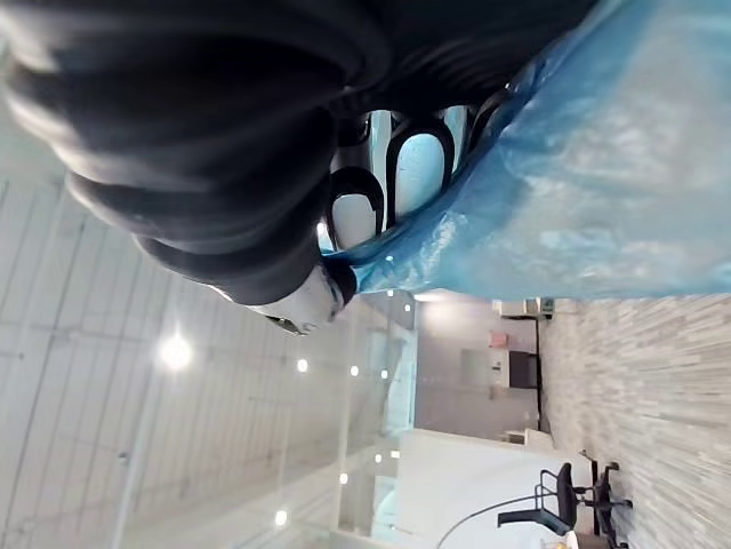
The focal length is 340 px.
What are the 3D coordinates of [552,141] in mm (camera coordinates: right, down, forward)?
(55, -41, 96)

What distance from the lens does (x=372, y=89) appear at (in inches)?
3.05

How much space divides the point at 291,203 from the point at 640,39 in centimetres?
10.9

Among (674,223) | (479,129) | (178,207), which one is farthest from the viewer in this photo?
(674,223)

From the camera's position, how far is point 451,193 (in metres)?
0.10

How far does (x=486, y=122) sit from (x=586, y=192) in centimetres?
6.2

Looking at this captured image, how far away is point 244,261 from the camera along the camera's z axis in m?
0.08

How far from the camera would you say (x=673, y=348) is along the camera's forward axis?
1.37m

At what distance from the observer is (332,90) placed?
2.43 inches

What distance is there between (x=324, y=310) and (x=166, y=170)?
7.3 centimetres

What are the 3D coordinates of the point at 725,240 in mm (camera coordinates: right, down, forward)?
(126, -16, 114)

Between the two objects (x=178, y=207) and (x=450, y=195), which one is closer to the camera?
(x=178, y=207)

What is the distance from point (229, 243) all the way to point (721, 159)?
0.485ft

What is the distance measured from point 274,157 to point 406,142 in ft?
0.13

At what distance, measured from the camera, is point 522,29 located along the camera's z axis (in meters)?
0.06

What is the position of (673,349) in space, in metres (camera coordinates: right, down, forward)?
(1.278, 0.249, 1.373)

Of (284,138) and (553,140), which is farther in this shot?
(553,140)

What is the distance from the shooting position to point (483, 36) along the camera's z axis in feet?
0.21

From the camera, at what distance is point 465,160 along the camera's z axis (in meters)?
0.09

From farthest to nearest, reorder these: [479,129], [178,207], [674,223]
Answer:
1. [674,223]
2. [479,129]
3. [178,207]

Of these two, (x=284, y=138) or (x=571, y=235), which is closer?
(x=284, y=138)

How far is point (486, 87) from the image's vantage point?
79 mm

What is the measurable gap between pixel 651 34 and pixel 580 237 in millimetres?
62
